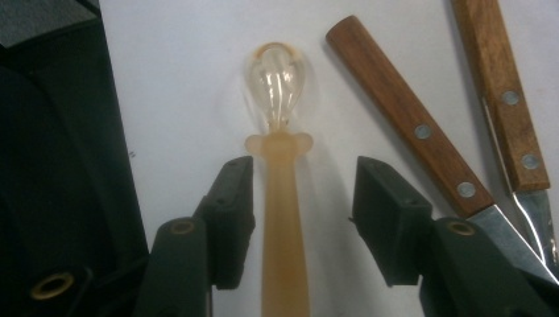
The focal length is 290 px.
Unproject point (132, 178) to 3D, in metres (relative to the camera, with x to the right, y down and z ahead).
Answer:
(-0.068, 0.009, 0.134)

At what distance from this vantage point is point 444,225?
0.067 meters

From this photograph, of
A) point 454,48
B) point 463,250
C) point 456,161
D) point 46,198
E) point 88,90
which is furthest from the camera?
point 88,90

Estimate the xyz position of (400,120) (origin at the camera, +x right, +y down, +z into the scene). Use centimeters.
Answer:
(5.1, -1.6, 11.9)

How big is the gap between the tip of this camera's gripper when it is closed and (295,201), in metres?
0.009

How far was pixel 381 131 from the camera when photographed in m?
0.129

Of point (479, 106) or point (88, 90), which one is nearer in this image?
point (479, 106)

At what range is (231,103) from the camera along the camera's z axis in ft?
0.449

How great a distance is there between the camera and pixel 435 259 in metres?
0.063

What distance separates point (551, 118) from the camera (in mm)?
125

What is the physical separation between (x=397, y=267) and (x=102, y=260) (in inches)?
5.82

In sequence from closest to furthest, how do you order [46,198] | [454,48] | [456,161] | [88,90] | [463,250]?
[463,250]
[456,161]
[454,48]
[46,198]
[88,90]

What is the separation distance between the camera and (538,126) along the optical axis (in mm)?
125

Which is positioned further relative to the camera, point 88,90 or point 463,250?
point 88,90

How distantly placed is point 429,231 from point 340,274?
0.059 meters

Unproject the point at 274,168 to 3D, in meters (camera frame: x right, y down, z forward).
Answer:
(-0.001, 0.004, 0.118)

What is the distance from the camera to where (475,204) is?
0.356ft

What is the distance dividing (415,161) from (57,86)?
228mm

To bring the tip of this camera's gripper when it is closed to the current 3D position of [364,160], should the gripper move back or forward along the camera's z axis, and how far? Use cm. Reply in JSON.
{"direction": "back", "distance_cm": 1.8}

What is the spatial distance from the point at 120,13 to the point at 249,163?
0.403 feet

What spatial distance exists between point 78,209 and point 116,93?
71 millimetres

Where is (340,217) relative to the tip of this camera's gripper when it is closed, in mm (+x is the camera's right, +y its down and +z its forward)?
(18, 17, 11)

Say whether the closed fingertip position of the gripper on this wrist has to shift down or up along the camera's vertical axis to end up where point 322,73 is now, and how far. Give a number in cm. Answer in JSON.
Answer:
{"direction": "up", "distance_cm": 4.9}

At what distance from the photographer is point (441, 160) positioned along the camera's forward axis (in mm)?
113

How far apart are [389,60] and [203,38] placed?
0.299ft

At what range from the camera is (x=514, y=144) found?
0.113 m

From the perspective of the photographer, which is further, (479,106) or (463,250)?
(479,106)
